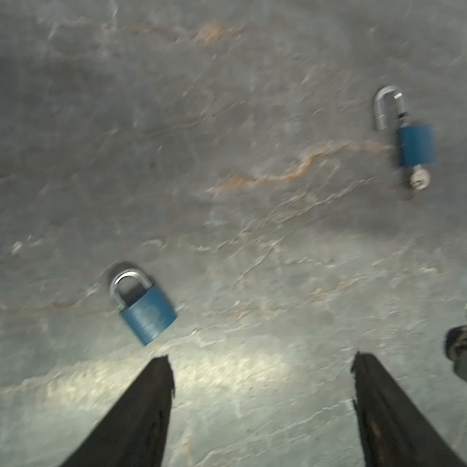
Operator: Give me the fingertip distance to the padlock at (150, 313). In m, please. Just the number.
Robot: 0.110
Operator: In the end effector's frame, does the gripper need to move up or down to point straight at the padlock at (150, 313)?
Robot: down
